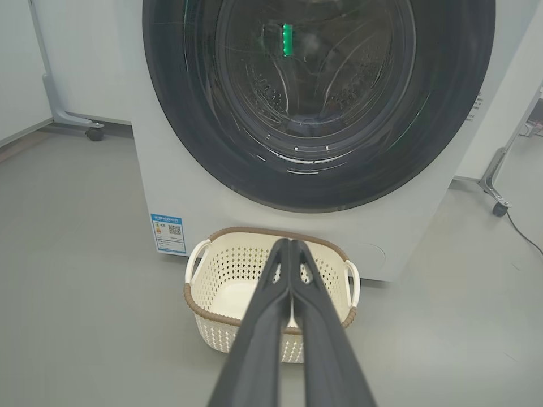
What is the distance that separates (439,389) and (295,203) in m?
0.432

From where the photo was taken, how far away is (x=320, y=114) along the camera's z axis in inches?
18.38

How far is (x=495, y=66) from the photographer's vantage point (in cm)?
38.5

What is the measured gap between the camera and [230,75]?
44.8 centimetres

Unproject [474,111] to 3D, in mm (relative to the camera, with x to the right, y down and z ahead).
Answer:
(321, -147, 420)

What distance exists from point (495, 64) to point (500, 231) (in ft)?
2.670

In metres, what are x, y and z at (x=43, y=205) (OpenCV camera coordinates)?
(-0.638, 0.006, 0.791)

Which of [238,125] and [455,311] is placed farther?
[455,311]

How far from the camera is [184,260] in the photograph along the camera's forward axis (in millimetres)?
674

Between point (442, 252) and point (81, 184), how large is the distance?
3.737 ft

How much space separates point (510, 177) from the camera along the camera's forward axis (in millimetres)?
1406

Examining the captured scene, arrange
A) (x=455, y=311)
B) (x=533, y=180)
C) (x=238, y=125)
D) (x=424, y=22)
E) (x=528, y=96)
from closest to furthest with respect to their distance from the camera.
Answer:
1. (x=424, y=22)
2. (x=238, y=125)
3. (x=455, y=311)
4. (x=528, y=96)
5. (x=533, y=180)

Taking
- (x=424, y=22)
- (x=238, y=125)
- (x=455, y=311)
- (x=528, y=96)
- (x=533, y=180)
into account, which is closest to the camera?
(x=424, y=22)

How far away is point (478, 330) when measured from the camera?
0.582 metres

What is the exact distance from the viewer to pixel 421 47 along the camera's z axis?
0.379m

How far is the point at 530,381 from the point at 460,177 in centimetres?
84.2

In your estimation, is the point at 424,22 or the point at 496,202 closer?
the point at 424,22

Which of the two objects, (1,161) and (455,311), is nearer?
(455,311)

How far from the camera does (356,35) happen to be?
1.305 ft

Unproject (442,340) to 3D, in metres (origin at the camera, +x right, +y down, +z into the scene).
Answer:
(0.366, 0.293, 0.553)

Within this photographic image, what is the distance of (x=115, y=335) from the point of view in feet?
1.642

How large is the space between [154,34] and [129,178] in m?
0.669

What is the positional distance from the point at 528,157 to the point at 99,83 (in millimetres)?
2497
